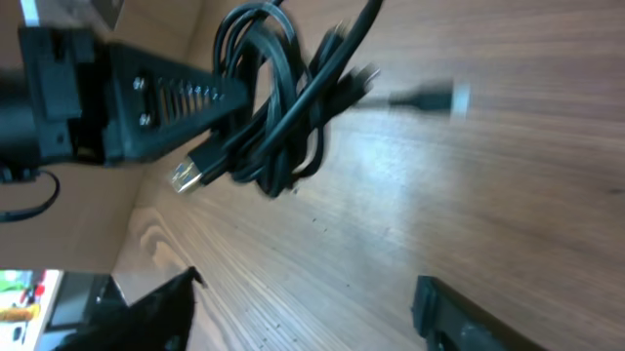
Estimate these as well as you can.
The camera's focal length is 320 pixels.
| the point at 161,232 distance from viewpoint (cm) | 70 |
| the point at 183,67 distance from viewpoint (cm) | 19 |
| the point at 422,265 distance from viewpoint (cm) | 31 |
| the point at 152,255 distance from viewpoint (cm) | 71 |
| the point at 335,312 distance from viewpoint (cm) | 36 |
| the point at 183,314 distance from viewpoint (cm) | 9 |
